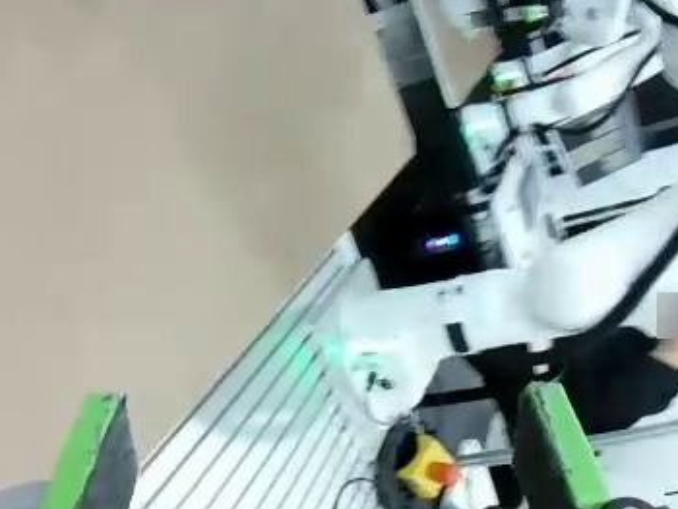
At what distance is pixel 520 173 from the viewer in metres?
2.71

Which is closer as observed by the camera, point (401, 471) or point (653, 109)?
point (401, 471)

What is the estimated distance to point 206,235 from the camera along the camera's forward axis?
609 millimetres

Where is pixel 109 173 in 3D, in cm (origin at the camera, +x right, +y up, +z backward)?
(-17.3, 6.0, -50.8)

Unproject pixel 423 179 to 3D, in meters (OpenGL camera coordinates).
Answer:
(0.259, 0.230, -2.132)

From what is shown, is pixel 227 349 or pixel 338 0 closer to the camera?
pixel 227 349

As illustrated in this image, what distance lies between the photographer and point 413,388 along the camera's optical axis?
106.1 centimetres

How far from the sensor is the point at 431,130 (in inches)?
81.14

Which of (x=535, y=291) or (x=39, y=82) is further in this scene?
(x=535, y=291)

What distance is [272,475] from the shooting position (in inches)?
33.62

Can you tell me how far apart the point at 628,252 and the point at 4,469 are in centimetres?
77.7

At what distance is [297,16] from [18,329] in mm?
684

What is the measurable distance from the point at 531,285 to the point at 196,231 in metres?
0.52

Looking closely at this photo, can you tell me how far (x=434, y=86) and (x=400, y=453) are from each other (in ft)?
3.97

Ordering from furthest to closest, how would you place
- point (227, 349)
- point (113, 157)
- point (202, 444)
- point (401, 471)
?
1. point (401, 471)
2. point (202, 444)
3. point (227, 349)
4. point (113, 157)

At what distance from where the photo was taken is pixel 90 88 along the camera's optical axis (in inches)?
20.00

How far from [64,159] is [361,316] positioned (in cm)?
63.4

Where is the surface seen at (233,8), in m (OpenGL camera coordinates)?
(-0.122, 0.285, -0.776)

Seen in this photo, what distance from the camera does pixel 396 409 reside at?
1073 millimetres

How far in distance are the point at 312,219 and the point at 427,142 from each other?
134.2 centimetres

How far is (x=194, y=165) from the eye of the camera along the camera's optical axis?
2.039 ft

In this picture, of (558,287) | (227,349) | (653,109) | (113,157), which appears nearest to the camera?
(113,157)

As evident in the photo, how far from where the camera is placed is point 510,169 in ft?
8.39
